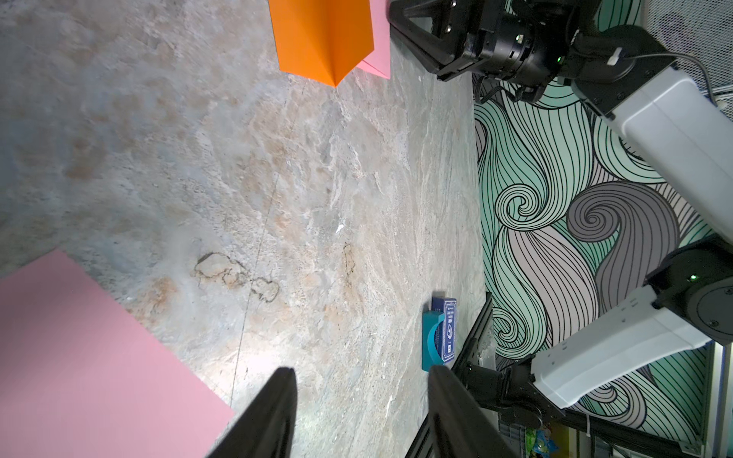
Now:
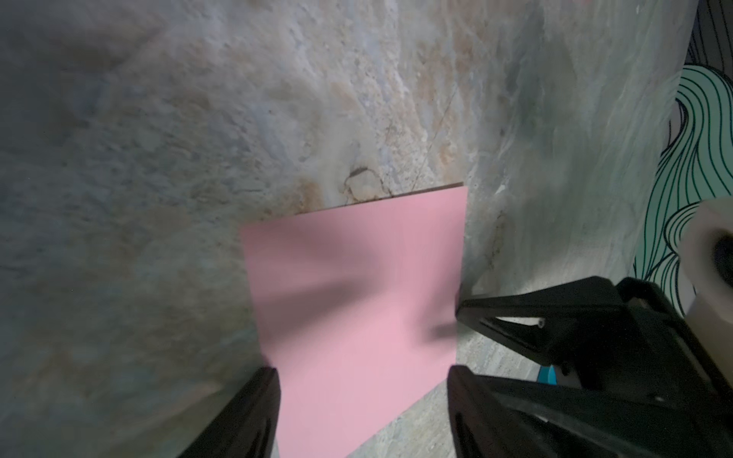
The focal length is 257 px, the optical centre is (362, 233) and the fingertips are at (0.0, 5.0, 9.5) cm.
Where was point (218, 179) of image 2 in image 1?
[78, 305]
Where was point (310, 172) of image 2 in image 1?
[160, 271]
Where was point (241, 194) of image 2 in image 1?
[102, 307]
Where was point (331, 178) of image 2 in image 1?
[181, 269]
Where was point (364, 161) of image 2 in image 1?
[208, 248]
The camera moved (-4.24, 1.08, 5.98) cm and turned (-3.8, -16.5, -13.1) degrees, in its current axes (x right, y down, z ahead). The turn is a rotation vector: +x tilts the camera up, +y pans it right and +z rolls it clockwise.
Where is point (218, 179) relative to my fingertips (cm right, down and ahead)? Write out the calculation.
Match in image 1: (78, 305)
Lens distortion: small, but non-square pixels can throw off triangulation
Depth ≈ 7.9 cm
Right of the camera ≈ -4.4 cm
Down from the camera ≈ -1.5 cm
Offset = (right, down, depth) - fingertips = (-4.4, -1.5, 7.9) - (0.0, 5.0, 9.5) = (-4.4, -6.5, -1.6) cm
If I closed now, would that point be between the fingertips? no
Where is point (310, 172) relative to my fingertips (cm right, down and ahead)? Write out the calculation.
Match in image 1: (160, 271)
Lens distortion: small
With the camera's turn undone = (160, 271) rotated by (3.8, 16.5, 13.1) degrees = (259, 218)
Parallax in x = 259 - 310 = -51 px
Pixels from centre = 259 - 362 = -103 px
Depth = (focal length * move right - pixels from centre * move ahead) / parallax = (257 * (-4.24) - (-103) * 5.98) / (-51) = (-1089.68 - (-615.94)) / (-51) = -473.74 / (-51) = 9.3 cm
Right of the camera = (x - centre x) * depth / focal length = (310 - 362) * 9.3 / 257 = -1.9 cm
Down from the camera = (y - centre y) * depth / focal length = (172 - 233) * 9.3 / 257 = -2.2 cm
Offset = (right, down, depth) - fingertips = (-1.9, -2.2, 9.3) - (0.0, 5.0, 9.5) = (-1.9, -7.2, -0.2) cm
If I closed now, would that point be between the fingertips? no
